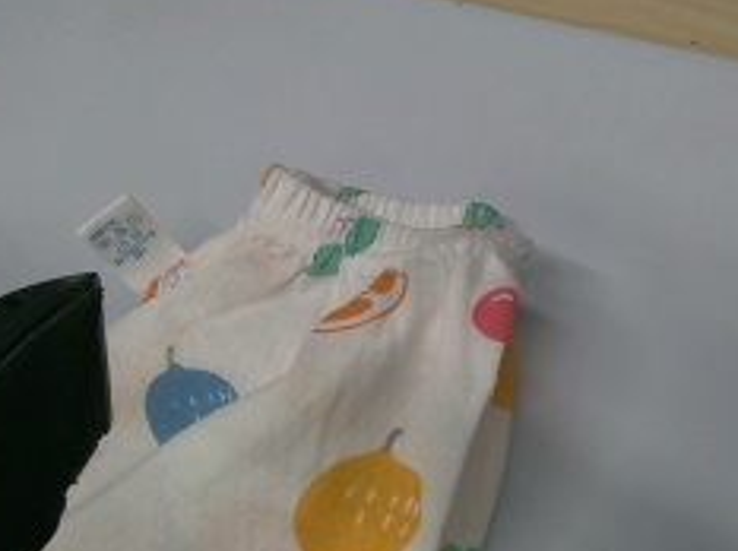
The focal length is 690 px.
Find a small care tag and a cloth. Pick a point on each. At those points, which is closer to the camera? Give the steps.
Small care tag: pixel (125, 235), depth ≈ 21.9 cm
Cloth: pixel (283, 495), depth ≈ 16.8 cm
Comparison: 16.8 < 21.9
Answer: cloth
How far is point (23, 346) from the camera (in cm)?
7.0
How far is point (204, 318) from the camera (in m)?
0.21
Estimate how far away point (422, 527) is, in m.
0.16
